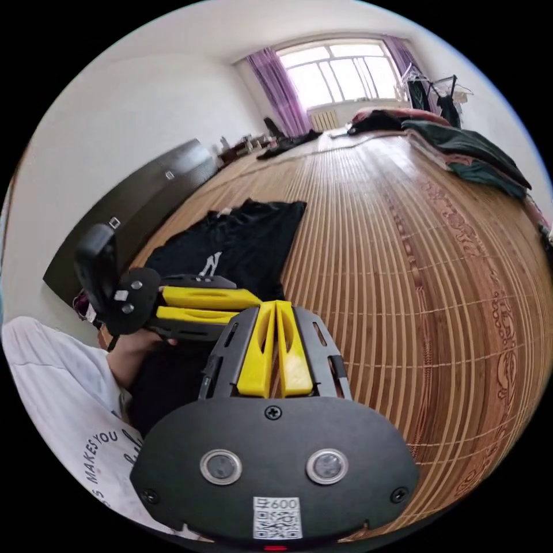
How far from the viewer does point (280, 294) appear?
25.3 cm

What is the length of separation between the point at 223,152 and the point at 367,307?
283.1 centimetres

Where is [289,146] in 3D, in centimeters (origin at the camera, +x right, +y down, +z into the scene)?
(9.0, -96.9, 89.5)

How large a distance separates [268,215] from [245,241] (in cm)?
9.8

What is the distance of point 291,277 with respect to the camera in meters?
0.272

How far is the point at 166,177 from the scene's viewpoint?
132.1 centimetres

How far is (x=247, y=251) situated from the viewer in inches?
13.81

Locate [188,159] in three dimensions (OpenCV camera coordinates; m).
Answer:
(-1.117, -1.573, 1.502)

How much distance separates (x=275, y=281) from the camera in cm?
26.9

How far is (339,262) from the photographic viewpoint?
25.2 centimetres

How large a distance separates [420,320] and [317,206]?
329 millimetres

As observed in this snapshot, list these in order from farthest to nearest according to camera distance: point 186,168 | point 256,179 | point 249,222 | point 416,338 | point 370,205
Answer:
1. point 186,168
2. point 256,179
3. point 249,222
4. point 370,205
5. point 416,338

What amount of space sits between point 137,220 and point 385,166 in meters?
1.844

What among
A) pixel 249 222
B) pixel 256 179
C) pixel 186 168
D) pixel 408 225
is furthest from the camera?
pixel 186 168

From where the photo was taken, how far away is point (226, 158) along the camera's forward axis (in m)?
1.963

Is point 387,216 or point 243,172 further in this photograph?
point 243,172

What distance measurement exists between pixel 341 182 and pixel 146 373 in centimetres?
70.2

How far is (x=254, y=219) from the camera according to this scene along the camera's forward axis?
42.2 centimetres

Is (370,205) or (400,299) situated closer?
(400,299)

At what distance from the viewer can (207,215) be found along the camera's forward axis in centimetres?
60.7

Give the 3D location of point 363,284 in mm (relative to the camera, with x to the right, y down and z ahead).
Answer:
(124, -1, 212)
